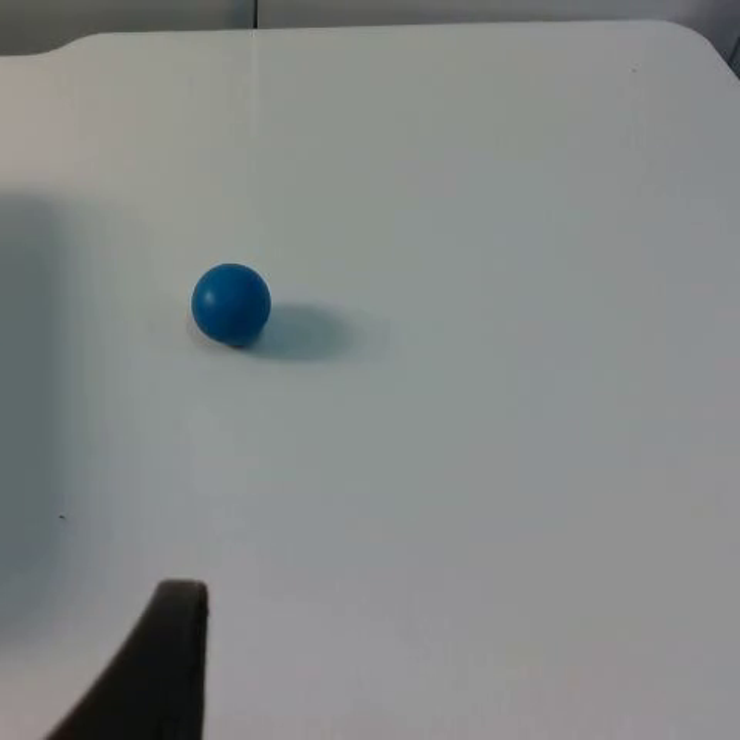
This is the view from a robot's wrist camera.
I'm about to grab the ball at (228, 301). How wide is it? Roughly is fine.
~0.04 m.

